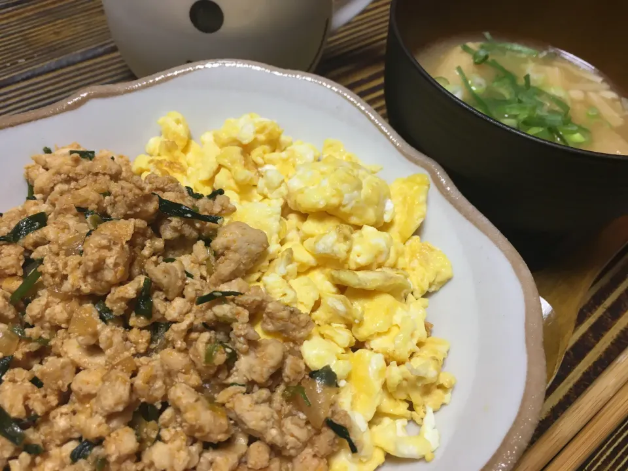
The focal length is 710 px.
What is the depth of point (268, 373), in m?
0.202
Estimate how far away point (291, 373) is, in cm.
20.4
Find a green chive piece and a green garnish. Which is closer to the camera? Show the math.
Green chive piece: pixel (185, 211), depth ≈ 22.1 cm
Green garnish: pixel (520, 97), depth ≈ 26.0 cm
Depths: 22.1 < 26.0
Answer: green chive piece
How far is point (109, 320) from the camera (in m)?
0.204
